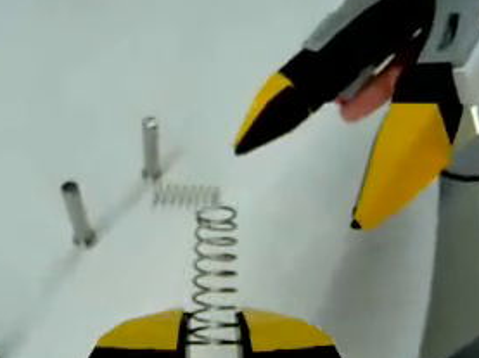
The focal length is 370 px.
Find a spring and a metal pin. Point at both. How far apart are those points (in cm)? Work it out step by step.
Spring: at (191, 196), depth ≈ 28.6 cm
Metal pin: at (71, 196), depth ≈ 20.8 cm
Difference across the image ≈ 7.0 cm
Depth difference = 28.6 - 20.8 = 7.8 cm
Distance = √(difference across the image² + depth difference²) = √(7.0² + 7.8²) = 10.5 cm
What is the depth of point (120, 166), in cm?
30.4
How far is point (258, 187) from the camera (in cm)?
29.8
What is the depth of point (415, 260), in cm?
24.9
